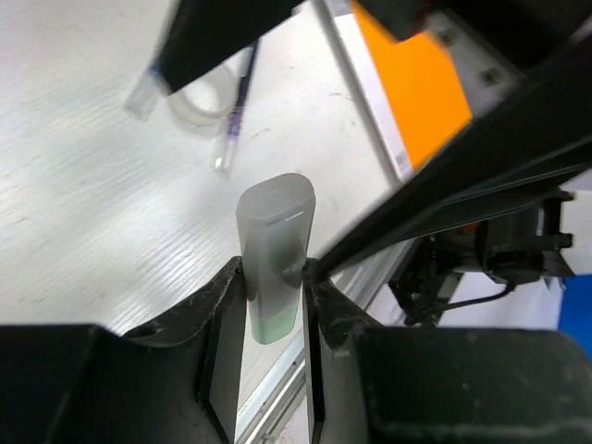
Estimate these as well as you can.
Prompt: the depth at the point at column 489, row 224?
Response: 14.7 inches

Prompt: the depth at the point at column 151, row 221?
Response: 9.8 inches

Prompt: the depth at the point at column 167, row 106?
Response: 10.4 inches

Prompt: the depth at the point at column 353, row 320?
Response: 3.2 inches

